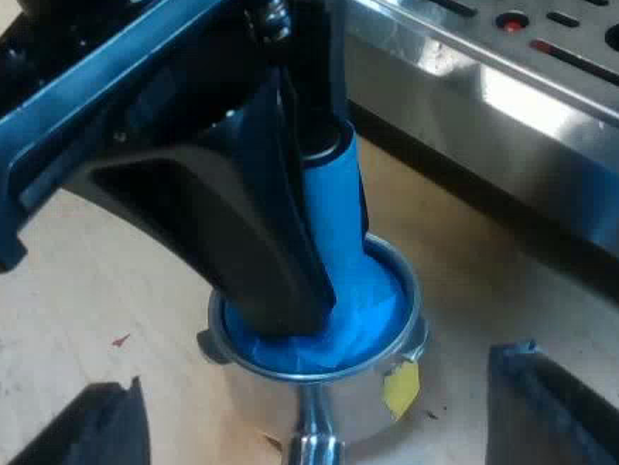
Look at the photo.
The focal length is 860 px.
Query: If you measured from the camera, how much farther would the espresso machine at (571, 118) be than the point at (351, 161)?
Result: ~5 centimeters
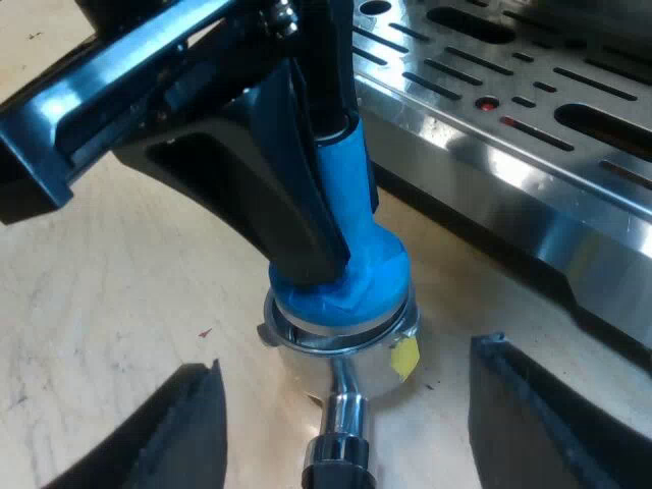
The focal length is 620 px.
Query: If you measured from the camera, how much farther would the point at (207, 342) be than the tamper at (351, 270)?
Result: ~8 centimeters
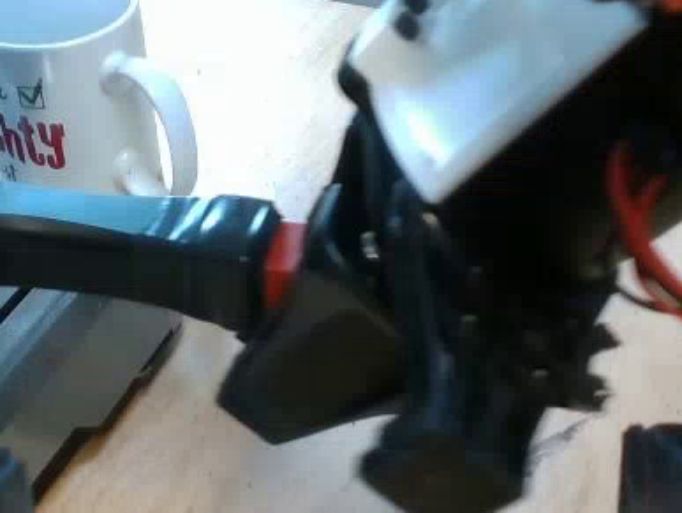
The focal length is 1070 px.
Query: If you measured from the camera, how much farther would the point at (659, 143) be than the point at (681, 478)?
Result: ~8 centimeters
